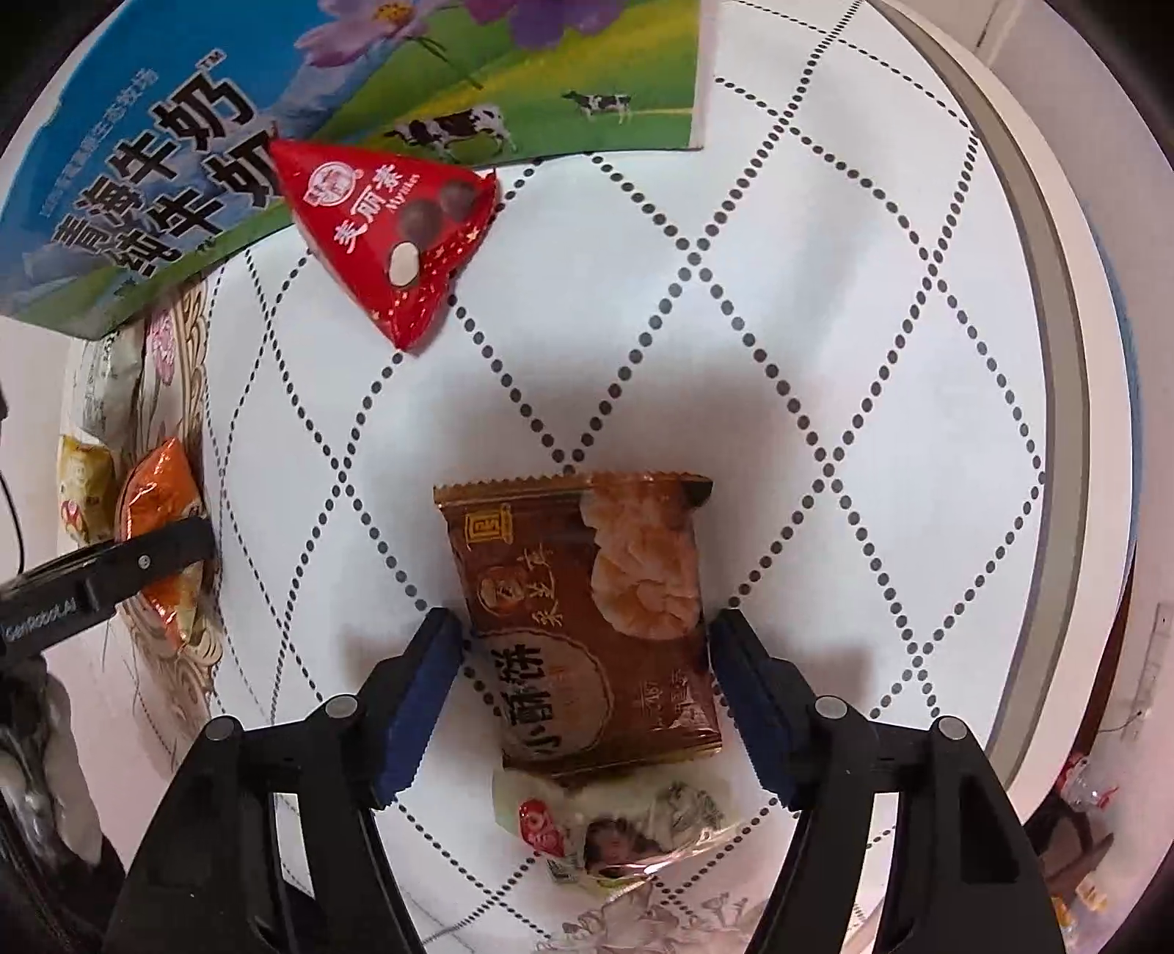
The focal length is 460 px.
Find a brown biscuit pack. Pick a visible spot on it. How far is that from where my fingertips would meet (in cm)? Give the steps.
Where the fingertips would meet: at (586, 623), depth ≈ 12.9 cm
Brown biscuit pack: at (580, 568), depth ≈ 10.4 cm
Ahead = object depth − fingertip depth = 10.4 − 12.9 = -2.5 cm
Right of the fingertips ≈ -0.2 cm
Down from the fingertips ≈ -2.0 cm
Total distance = √(ahead² + right² + down²) = √((-2.5)² + (-0.2)² + (-2.0)²) = 3.2 cm
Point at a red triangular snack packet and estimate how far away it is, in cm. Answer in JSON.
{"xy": [393, 223], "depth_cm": 10.6}
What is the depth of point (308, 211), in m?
0.094
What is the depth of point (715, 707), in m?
0.110
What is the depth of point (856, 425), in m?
0.099
